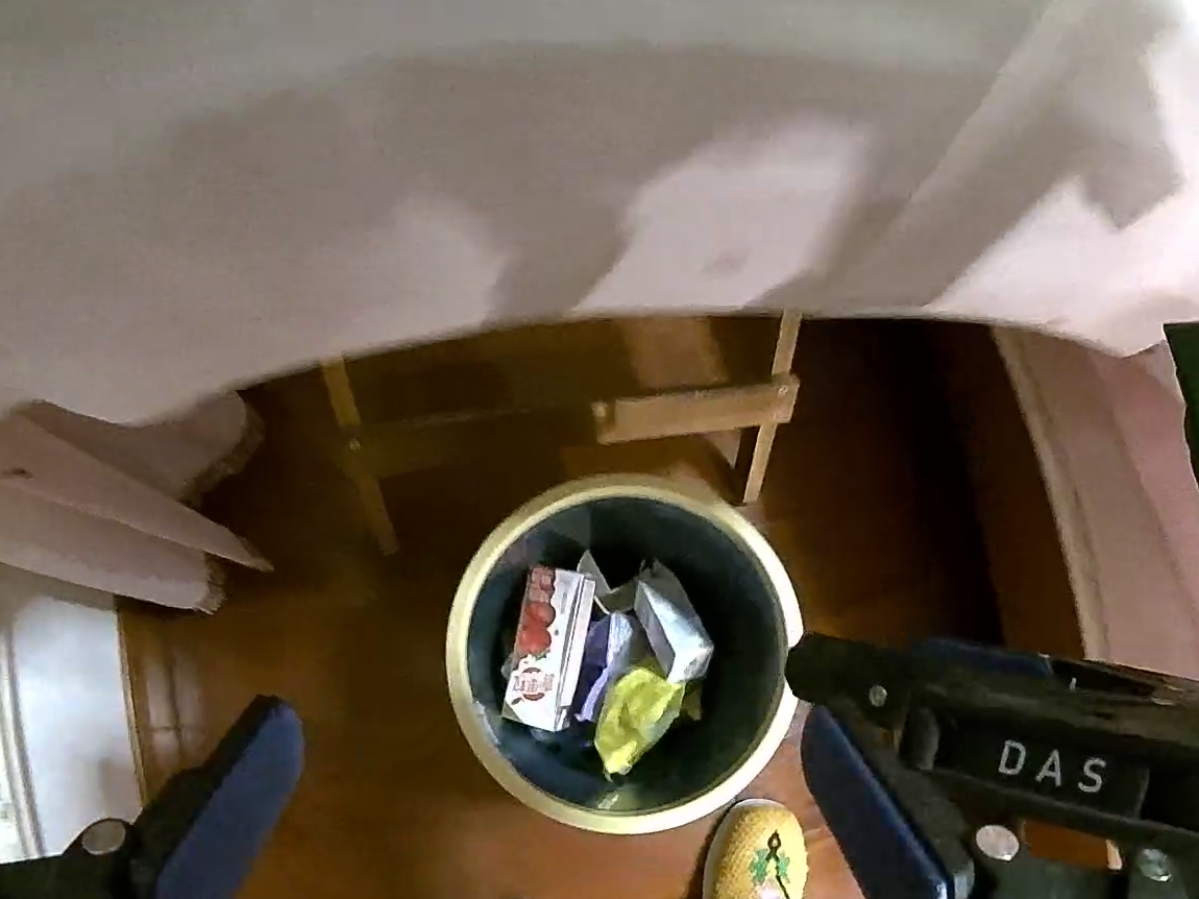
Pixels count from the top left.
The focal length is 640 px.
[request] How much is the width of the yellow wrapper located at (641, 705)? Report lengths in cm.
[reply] That'd be about 5.7 cm.
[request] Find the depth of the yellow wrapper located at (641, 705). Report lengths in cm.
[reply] Close to 50.6 cm.
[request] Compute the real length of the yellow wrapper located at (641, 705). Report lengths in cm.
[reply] It measures roughly 8.5 cm.
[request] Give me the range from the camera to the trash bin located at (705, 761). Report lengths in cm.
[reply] I'd estimate 44.6 cm.
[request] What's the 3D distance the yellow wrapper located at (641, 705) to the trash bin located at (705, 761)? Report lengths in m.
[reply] Looks like 0.078 m.
